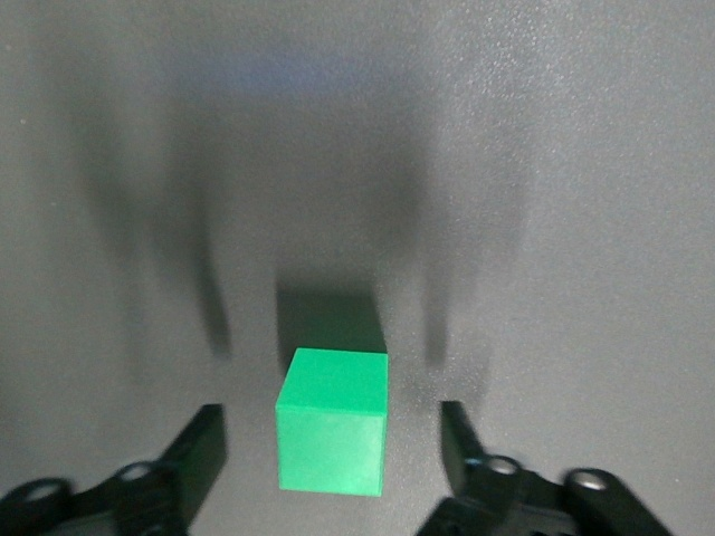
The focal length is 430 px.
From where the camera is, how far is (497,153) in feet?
0.432

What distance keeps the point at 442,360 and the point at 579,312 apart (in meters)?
0.050

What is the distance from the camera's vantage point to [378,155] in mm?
134

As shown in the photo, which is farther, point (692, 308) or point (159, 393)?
point (159, 393)

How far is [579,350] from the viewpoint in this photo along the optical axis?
0.154 m

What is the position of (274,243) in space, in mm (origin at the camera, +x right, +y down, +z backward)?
(-29, -10, -147)

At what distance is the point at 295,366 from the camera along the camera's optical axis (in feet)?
0.493

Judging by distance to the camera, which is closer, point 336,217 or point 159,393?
point 336,217

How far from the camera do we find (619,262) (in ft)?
0.466

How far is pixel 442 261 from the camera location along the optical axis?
0.146 meters

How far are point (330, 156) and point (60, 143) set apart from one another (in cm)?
8.8

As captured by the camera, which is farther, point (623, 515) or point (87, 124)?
point (87, 124)

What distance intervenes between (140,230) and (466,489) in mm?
129

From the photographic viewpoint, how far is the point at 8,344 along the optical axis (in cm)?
16.8

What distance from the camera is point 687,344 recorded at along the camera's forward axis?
15.1cm

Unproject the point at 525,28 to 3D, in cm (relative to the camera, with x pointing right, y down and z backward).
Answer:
(4.6, -6.8, -11.9)

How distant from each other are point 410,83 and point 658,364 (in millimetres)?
131

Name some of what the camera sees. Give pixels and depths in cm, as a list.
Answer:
- cube (331,420): 13.3 cm
